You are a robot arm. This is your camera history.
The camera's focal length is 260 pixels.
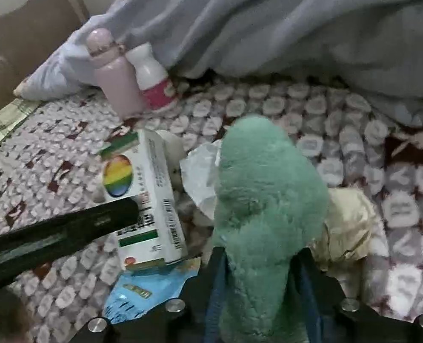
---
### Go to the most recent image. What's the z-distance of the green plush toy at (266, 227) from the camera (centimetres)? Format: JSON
{"estimate_cm": 11.1}

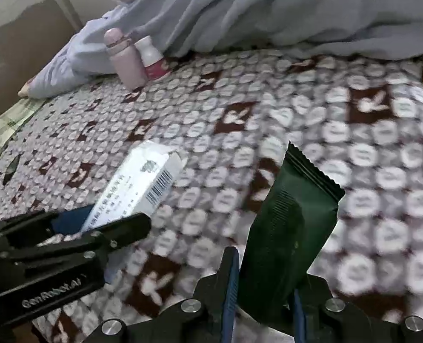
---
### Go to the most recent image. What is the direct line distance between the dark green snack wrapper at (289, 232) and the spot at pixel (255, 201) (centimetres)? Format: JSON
{"estimate_cm": 12.7}

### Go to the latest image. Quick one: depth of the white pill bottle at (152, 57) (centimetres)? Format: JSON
{"estimate_cm": 53.6}

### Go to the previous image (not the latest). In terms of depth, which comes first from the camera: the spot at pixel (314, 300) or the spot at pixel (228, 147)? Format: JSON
{"estimate": "spot at pixel (314, 300)"}

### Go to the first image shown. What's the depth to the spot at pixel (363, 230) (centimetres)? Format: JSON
{"estimate_cm": 11.9}

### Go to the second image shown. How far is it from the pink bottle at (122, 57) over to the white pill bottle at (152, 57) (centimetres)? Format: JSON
{"estimate_cm": 8.6}

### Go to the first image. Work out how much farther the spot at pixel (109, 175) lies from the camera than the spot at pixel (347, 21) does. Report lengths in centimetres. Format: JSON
{"estimate_cm": 5.7}

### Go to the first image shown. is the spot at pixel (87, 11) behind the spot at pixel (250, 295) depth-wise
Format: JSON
{"estimate": true}

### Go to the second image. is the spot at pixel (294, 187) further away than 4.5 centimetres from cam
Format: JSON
{"estimate": true}

